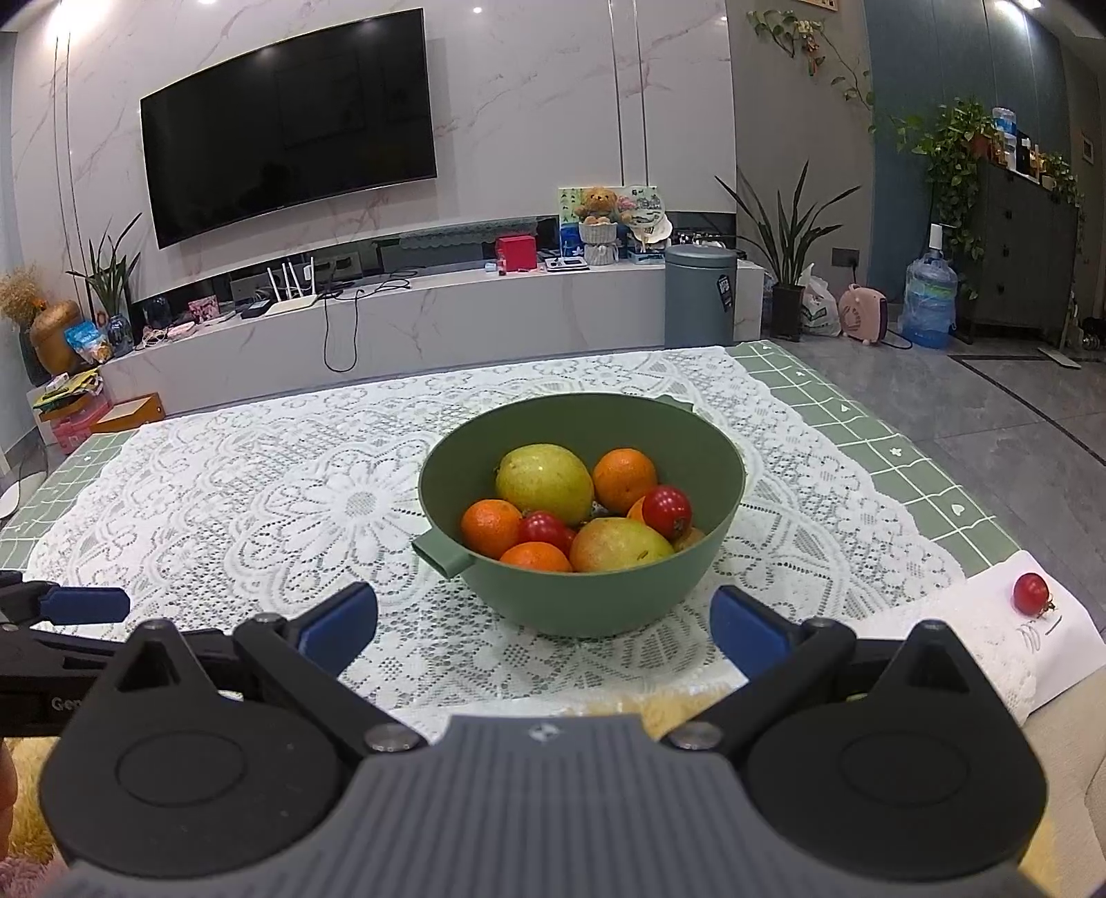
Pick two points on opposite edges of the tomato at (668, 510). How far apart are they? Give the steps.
Physical span: about 3.4 cm
Endpoints: (646, 494), (690, 526)
Span in pixels = sqrt((690 - 646)^2 + (526 - 494)^2) = 54 px
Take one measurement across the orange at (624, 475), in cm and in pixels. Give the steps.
Physical span: about 4.6 cm
Endpoints: (598, 500), (645, 456)
Span in pixels = sqrt((645 - 598)^2 + (500 - 456)^2) = 64 px
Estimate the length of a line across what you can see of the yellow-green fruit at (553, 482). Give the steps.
Physical span: about 6.8 cm
Endpoints: (498, 469), (593, 493)
Span in pixels = sqrt((593 - 498)^2 + (493 - 469)^2) = 98 px
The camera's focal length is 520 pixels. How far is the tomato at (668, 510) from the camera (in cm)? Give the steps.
Distance from the camera = focal length * physical span / span in pixels = 520 * 3.4 / 54 = 32.7 cm
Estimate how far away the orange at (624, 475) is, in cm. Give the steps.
Distance from the camera = focal length * physical span / span in pixels = 520 * 4.6 / 64 = 37.4 cm
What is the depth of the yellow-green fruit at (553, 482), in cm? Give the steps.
Distance from the camera = focal length * physical span / span in pixels = 520 * 6.8 / 98 = 36.1 cm
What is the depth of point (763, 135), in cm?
172.0
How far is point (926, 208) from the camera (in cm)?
185.0
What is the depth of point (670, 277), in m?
1.66
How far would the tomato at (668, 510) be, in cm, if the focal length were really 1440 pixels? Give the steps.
Distance from the camera = focal length * physical span / span in pixels = 1440 * 3.4 / 54 = 90.7 cm
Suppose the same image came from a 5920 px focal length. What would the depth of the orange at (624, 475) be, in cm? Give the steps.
Distance from the camera = focal length * physical span / span in pixels = 5920 * 4.6 / 64 = 425.5 cm
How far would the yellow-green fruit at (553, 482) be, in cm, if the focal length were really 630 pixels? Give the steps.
Distance from the camera = focal length * physical span / span in pixels = 630 * 6.8 / 98 = 43.7 cm
